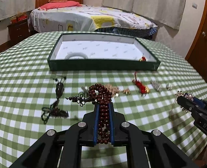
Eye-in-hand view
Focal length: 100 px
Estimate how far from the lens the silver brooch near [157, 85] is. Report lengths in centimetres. Approx. 24.7 centimetres
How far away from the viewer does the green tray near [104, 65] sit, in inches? Approx. 9.9 inches
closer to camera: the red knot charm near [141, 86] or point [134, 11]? The red knot charm near [141, 86]
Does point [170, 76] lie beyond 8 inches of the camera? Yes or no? Yes
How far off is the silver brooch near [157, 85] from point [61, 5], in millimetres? Approx. 2235 millimetres
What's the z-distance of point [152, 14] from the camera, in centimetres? Approx. 123.5 centimetres
